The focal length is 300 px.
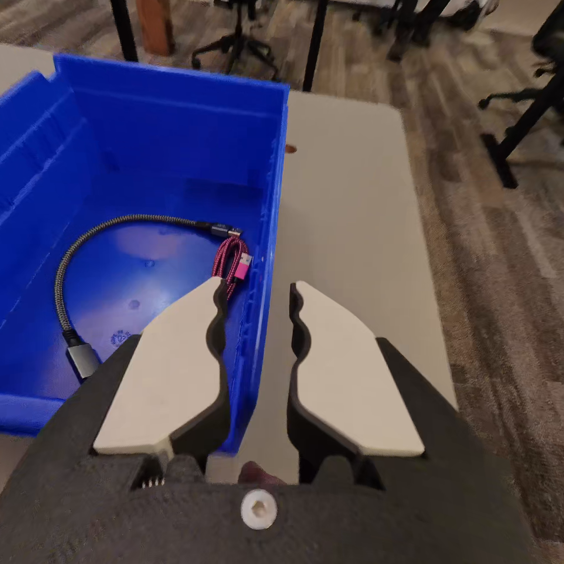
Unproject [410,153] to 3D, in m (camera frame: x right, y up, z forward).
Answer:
(0.789, 0.791, 2.001)

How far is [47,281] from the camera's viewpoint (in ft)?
0.777

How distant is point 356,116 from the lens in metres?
0.484

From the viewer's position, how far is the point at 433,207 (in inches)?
67.17

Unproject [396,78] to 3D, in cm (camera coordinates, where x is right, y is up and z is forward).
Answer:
(92.4, 167.3, 267.7)

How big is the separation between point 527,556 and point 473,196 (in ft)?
6.918

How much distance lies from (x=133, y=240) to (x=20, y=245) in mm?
85

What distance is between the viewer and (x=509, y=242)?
1621 mm

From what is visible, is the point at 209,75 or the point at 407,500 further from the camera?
the point at 209,75

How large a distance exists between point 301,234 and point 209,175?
124mm

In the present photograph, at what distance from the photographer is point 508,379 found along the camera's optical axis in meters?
1.152

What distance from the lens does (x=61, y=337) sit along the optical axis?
21.1 centimetres

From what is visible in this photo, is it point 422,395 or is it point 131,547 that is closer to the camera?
point 131,547

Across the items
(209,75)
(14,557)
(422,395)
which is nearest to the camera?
(14,557)

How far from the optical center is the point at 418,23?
310.1 cm

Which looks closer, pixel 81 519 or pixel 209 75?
pixel 81 519

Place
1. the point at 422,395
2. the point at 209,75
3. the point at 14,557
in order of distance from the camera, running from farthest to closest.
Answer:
the point at 209,75 > the point at 422,395 > the point at 14,557

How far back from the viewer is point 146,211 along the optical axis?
0.988 feet

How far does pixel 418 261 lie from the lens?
0.319 meters

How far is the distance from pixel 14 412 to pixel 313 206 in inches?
12.21

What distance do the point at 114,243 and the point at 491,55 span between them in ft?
14.084

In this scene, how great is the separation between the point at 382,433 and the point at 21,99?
323mm

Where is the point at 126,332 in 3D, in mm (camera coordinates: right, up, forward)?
(-124, -41, 223)
